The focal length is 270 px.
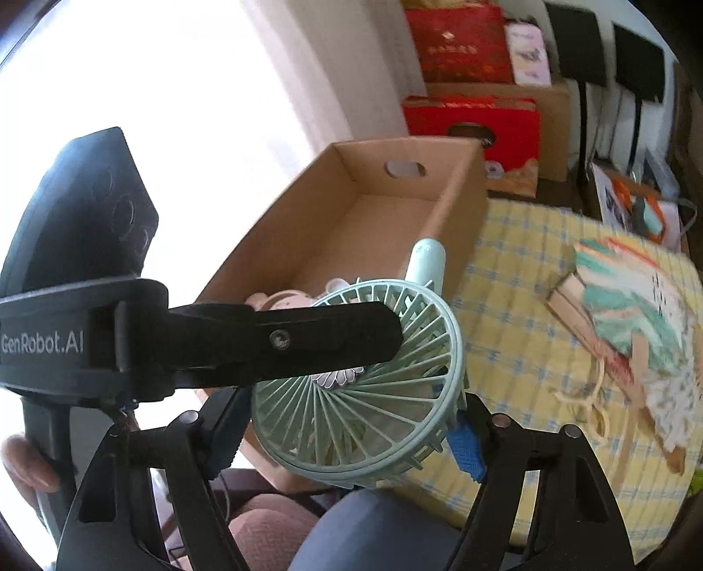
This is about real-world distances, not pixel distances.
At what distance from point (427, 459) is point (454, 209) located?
227 mm

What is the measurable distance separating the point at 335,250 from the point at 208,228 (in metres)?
0.209

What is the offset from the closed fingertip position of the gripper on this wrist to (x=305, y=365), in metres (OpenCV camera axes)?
(-0.011, -0.017, -0.061)

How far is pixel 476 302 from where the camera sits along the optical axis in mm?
272

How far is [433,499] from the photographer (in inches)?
6.97

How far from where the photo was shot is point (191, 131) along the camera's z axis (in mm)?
283

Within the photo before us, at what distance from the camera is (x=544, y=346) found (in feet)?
0.702

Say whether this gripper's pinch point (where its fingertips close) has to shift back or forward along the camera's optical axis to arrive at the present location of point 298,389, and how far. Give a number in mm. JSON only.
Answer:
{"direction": "back", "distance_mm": 36}

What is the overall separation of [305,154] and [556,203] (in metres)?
0.595

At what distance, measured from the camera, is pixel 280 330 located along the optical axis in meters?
0.065

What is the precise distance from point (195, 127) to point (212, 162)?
0.064 meters

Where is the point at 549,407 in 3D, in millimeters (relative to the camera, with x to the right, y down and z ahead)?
(191, 108, 181)

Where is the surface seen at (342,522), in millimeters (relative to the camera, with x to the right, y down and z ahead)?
(-2, 207, 177)

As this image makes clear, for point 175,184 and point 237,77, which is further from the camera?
point 175,184

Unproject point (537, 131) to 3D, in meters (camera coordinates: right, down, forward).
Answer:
(0.403, -0.335, 0.381)

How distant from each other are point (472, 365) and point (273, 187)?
15.06 inches

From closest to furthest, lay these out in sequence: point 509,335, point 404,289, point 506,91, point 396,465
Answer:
point 396,465, point 404,289, point 509,335, point 506,91

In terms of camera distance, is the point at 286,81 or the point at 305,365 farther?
the point at 286,81

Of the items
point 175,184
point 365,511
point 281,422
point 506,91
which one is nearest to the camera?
point 281,422

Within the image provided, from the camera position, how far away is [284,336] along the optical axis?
0.065 m

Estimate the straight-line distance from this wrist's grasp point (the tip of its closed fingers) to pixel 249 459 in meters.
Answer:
0.110

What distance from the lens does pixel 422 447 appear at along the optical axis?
66 millimetres

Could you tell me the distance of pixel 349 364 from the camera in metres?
0.075

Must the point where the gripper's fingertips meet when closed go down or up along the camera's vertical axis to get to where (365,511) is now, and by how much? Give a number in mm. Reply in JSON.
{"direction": "down", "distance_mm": 147}

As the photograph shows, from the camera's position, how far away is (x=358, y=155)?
1.249 ft

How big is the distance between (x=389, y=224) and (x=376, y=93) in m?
0.253

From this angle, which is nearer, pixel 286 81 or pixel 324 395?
pixel 324 395
